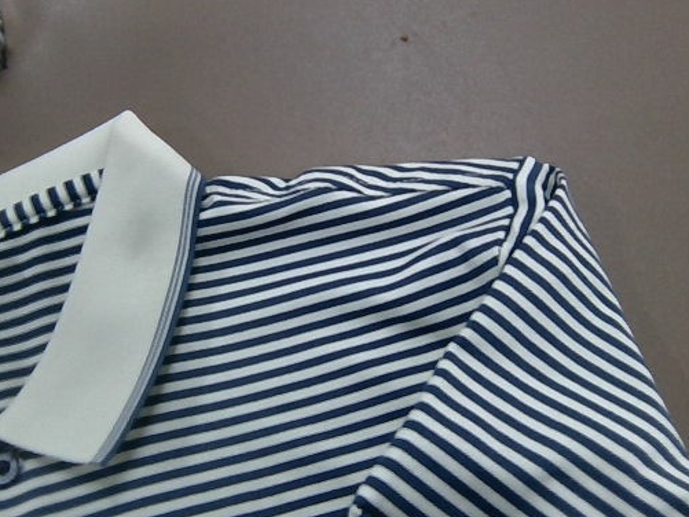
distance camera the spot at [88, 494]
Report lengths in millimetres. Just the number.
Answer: 205
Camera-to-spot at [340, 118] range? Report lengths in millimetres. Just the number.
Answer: 251
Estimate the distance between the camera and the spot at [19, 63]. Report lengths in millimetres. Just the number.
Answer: 264
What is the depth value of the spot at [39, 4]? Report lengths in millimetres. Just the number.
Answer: 269
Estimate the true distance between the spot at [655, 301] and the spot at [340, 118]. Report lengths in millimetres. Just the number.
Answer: 132
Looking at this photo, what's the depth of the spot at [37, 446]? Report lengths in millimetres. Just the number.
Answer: 203
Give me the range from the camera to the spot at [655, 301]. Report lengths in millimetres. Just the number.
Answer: 220
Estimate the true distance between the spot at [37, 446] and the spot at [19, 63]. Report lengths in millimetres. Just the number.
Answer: 159
